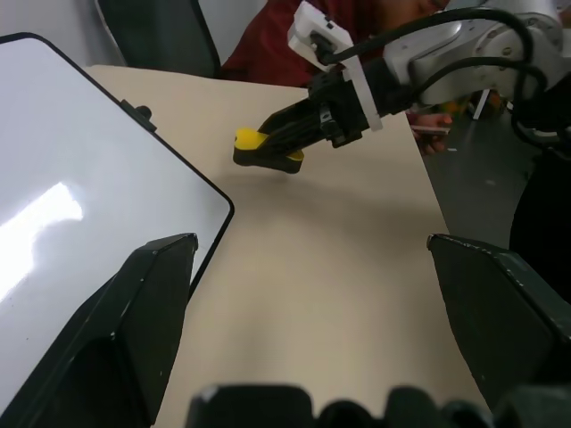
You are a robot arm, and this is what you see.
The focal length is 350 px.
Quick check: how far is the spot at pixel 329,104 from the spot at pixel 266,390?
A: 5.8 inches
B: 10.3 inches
B

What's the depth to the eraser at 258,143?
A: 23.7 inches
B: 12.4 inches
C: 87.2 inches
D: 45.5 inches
B

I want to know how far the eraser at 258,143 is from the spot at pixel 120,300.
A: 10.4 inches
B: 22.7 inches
A

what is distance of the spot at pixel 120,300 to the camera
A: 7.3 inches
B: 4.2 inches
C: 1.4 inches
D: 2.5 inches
D

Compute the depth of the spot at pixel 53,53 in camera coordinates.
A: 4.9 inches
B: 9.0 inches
B

